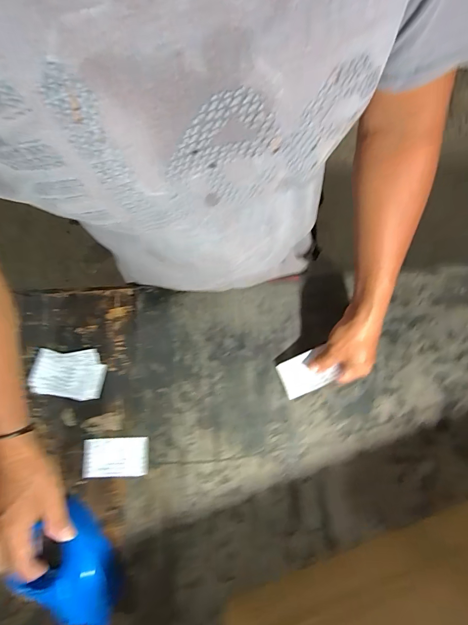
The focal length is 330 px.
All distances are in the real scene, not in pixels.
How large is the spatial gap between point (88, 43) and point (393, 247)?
0.344 meters

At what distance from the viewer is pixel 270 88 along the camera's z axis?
0.182 meters

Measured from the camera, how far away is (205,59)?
0.547 feet

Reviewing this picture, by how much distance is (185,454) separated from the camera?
0.496 m

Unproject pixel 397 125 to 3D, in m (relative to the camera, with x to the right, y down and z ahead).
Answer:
(0.157, -0.178, 0.317)

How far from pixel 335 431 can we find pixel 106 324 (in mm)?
397

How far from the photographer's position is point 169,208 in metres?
0.250

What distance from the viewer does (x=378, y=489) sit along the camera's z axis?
1.604 ft

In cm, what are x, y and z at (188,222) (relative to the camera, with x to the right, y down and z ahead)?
(-3.8, -7.5, 27.5)

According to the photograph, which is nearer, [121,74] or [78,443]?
[121,74]

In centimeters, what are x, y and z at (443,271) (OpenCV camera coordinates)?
(35.3, -7.0, 56.0)

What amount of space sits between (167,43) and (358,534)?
0.579 metres

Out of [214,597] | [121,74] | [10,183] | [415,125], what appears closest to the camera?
[121,74]

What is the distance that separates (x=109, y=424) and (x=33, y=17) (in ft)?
1.587

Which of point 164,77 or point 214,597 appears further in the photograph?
point 214,597

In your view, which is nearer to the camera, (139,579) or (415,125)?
(415,125)

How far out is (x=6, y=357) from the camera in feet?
1.184

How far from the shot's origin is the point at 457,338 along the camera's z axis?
0.546 m

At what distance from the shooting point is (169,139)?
0.199 meters

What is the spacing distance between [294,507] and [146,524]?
215mm

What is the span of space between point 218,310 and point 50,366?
0.271 meters

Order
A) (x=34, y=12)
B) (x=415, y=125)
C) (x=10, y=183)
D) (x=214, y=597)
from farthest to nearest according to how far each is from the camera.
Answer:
(x=214, y=597) → (x=415, y=125) → (x=10, y=183) → (x=34, y=12)

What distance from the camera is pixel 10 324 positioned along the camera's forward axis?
0.364 m
